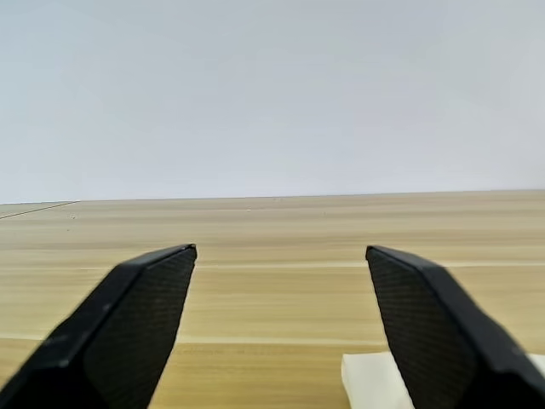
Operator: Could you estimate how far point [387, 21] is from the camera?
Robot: About 45.9 cm from the camera.
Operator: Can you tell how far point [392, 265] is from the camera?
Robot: 8.0 cm or so.
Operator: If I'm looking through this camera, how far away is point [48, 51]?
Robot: Its depth is about 51.2 cm.
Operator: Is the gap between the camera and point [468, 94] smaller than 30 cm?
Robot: No
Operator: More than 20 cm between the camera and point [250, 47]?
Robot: Yes
